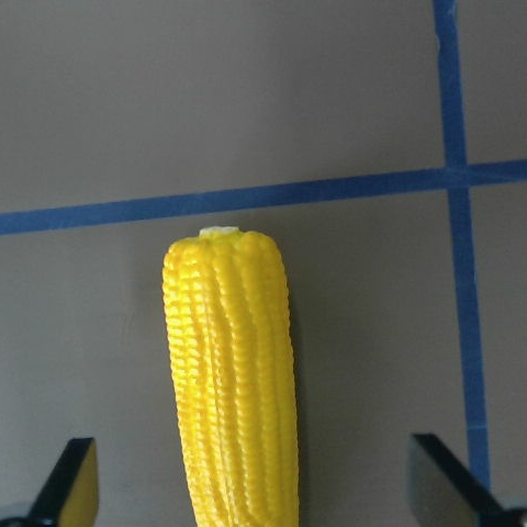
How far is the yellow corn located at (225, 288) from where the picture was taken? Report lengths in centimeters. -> 19.5 cm
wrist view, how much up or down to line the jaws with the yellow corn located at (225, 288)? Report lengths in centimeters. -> 4.5 cm up
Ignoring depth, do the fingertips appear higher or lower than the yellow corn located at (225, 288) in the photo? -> lower
